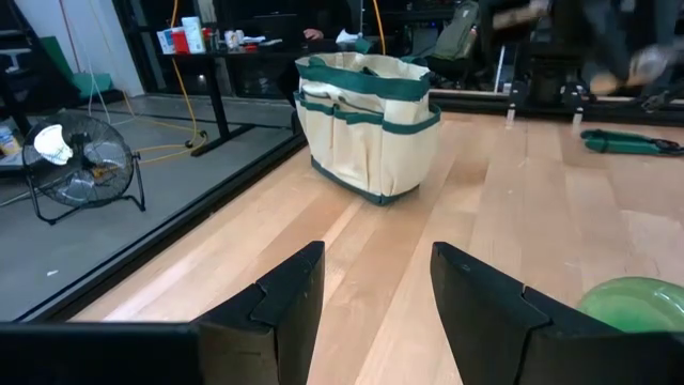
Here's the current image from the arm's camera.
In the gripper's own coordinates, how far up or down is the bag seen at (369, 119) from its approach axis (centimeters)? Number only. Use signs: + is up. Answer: 0.8
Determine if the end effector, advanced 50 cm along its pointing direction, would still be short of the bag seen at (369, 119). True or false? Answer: false
